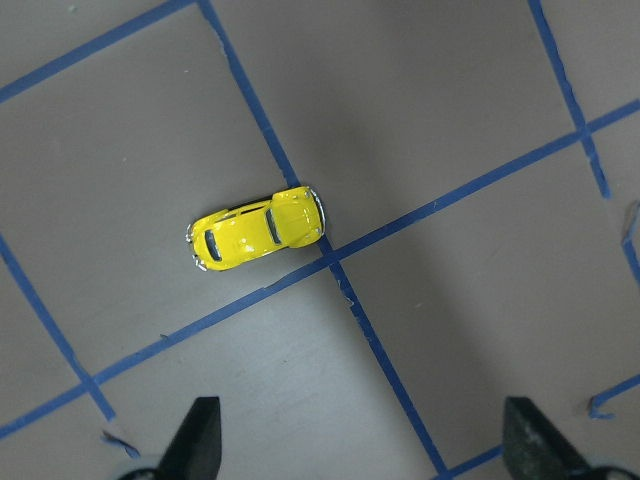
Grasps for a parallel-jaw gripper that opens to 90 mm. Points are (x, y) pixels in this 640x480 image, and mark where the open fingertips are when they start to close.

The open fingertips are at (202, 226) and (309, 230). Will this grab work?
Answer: No

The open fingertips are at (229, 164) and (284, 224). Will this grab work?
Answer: No

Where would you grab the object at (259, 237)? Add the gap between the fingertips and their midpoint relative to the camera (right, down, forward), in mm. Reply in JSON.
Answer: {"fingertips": [[244, 192], [266, 263]], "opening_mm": 62, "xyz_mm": [-55, -11, 383]}

